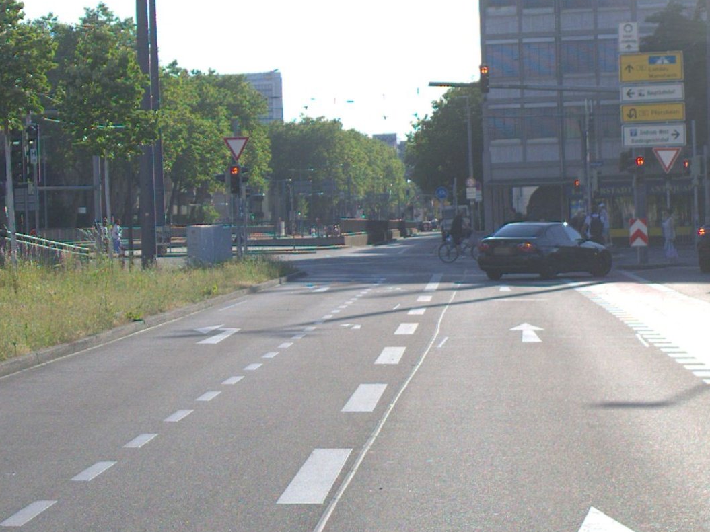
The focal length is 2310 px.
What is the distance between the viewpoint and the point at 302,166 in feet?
223

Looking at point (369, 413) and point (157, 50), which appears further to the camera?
point (157, 50)

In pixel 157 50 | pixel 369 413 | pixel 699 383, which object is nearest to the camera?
pixel 369 413

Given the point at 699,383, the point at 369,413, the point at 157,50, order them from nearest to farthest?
the point at 369,413
the point at 699,383
the point at 157,50

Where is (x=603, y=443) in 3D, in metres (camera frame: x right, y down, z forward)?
(1.71, 1.22, 15.95)

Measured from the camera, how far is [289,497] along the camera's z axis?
42.2ft

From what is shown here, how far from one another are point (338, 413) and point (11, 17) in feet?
69.0

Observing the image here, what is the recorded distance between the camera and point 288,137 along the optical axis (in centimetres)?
6766

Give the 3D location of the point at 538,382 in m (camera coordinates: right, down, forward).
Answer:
(1.72, 1.08, 21.65)

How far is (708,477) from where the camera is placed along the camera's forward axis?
45.6 ft

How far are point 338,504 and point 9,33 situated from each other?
27.0m

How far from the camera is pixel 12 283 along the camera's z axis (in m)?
37.6

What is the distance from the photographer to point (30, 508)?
12.4m

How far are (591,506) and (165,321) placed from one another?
2021 centimetres

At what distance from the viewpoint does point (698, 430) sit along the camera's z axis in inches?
667

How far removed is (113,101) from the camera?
4789cm

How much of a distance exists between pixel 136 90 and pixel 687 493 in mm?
35754

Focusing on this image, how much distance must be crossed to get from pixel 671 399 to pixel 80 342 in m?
8.96

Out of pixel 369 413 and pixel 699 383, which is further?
pixel 699 383

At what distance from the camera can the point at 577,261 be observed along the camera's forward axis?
5651 centimetres

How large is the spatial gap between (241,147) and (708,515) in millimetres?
56427

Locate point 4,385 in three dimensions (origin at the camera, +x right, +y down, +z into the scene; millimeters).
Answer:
(-3268, 1107, 21426)
